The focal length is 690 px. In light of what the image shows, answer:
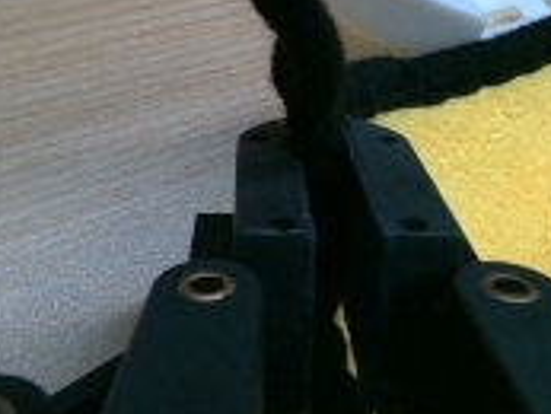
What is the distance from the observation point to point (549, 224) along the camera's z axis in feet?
0.463

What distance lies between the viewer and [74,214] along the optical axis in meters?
0.117

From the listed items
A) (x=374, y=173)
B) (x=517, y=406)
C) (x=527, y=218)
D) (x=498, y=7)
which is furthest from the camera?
(x=498, y=7)

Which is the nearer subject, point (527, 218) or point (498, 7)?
point (527, 218)

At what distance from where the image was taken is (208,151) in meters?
0.132

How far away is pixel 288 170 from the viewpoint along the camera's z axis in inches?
3.60

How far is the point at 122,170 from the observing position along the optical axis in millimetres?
124

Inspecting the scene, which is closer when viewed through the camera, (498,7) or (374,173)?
(374,173)

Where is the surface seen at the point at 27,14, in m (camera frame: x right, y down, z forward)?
(-0.051, -0.039, 0.136)

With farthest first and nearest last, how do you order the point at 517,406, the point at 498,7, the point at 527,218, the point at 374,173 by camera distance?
the point at 498,7 > the point at 527,218 > the point at 374,173 > the point at 517,406

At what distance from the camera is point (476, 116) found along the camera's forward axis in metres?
0.145

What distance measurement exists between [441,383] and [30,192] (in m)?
0.074

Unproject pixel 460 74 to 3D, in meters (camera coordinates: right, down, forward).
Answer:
(0.039, -0.028, 0.146)

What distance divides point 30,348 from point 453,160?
0.268 feet

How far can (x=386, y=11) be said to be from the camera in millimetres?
141

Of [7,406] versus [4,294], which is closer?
[7,406]

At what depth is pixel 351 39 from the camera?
0.149 metres

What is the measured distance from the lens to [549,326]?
2.65 inches

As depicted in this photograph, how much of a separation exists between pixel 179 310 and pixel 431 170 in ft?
0.241

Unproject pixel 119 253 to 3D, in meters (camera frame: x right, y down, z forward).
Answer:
(-0.026, 0.008, 0.116)

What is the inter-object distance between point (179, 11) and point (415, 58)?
0.052 metres
